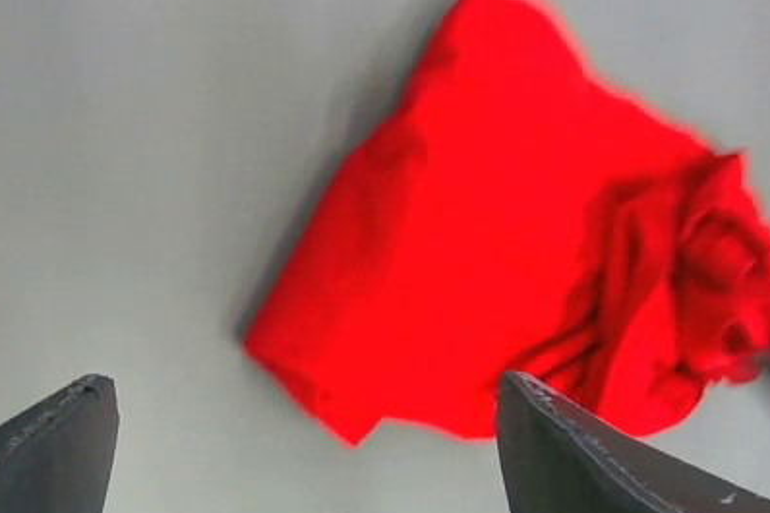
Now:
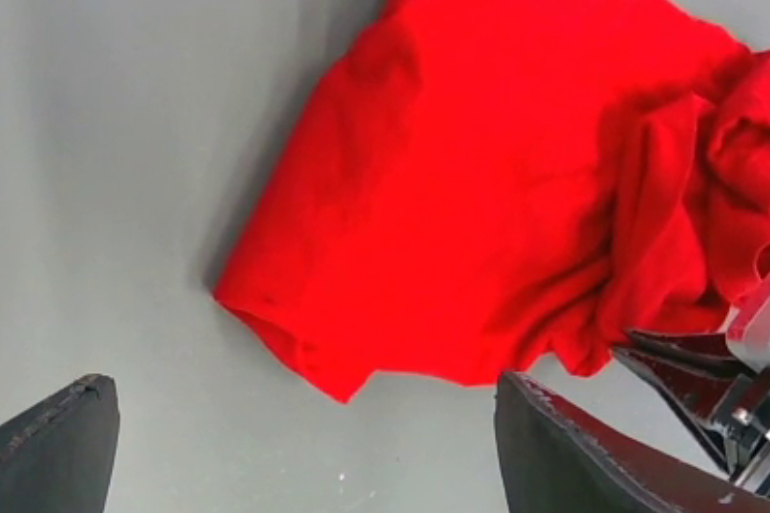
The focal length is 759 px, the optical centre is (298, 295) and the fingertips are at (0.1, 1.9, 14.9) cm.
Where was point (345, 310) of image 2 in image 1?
[361, 362]
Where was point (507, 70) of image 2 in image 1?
[505, 162]
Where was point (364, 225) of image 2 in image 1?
[380, 289]
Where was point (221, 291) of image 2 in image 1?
[250, 342]
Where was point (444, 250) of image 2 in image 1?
[448, 314]
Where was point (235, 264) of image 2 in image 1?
[263, 318]
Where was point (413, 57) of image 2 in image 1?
[425, 147]
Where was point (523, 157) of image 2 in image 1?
[518, 237]
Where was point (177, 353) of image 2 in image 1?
[205, 396]
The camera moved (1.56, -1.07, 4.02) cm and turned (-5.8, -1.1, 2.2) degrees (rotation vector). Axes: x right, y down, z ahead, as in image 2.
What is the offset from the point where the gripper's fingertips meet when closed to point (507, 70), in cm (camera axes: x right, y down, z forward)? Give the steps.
In image 1: (505, 162)
Lens distortion: small, but the shift is too small to rely on once the turn is undone
Estimated depth ≈ 33.1 cm
Right of the camera = (x − centre x) × depth / focal length = (507 − 298) × 33.1 / 759 = 9.1 cm
Down from the camera = (y − centre y) × depth / focal length = (70 − 295) × 33.1 / 759 = -9.8 cm
Offset = (right, down, depth) − fingertips = (9.1, -9.8, 33.1) − (0.1, 1.9, 14.9) = (9.0, -11.7, 18.2) cm
Is that point where the fingertips would close? no
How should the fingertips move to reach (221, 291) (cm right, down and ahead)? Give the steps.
In image 1: (250, 342)
Lens distortion: small
With the camera's turn undone = (250, 342) rotated by (5.8, 1.1, -2.2) degrees = (265, 267)
Parallax in x = 265 − 221 = 44 px
Pixels from centre = 265 − 298 = -33 px
Depth = (focal length × move right − pixels from centre × move ahead) / parallax = (759 × 1.56 − (-33) × 4.02) / 44 = (1184.04 − (-132.66)) / 44 = 1316.7 / 44 = 29.9 cm
Right of the camera = (x − centre x) × depth / focal length = (221 − 298) × 29.9 / 759 = -3.0 cm
Down from the camera = (y − centre y) × depth / focal length = (291 − 295) × 29.9 / 759 = -0.2 cm
Offset = (right, down, depth) − fingertips = (-3.0, -0.2, 29.9) − (0.1, 1.9, 14.9) = (-3.1, -2.1, 15.0) cm
Is that point where the fingertips would close? no
